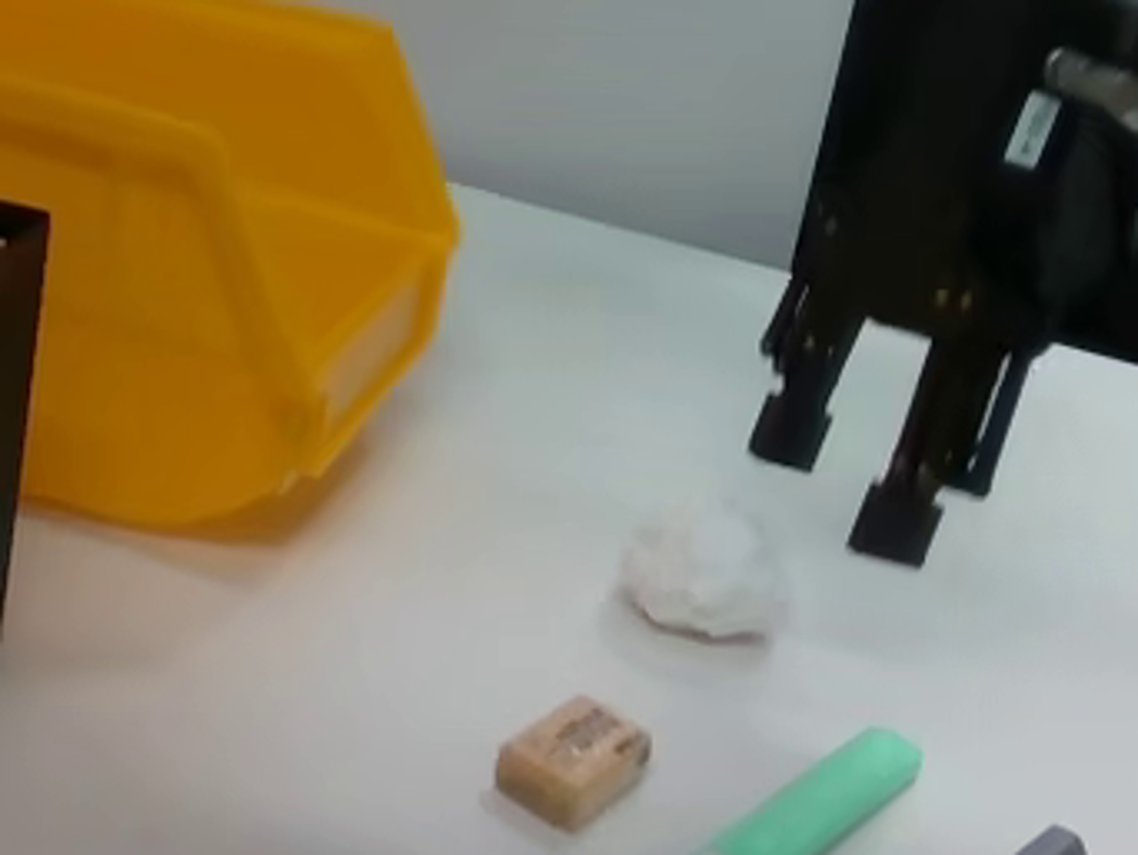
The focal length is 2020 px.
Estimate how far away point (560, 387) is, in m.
0.68
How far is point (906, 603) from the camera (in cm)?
57.4
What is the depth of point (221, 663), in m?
0.49
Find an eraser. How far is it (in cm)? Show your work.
Position in the image: (577, 760)
Opposite edges: (536, 724), (613, 801)
Span in the image = √((613 − 536)² + (801 − 724)²) = 109 px
Real span ≈ 2.4 cm
Depth = focal length × real span / span in the image = 2020 × 2.4 / 109 = 44.5 cm
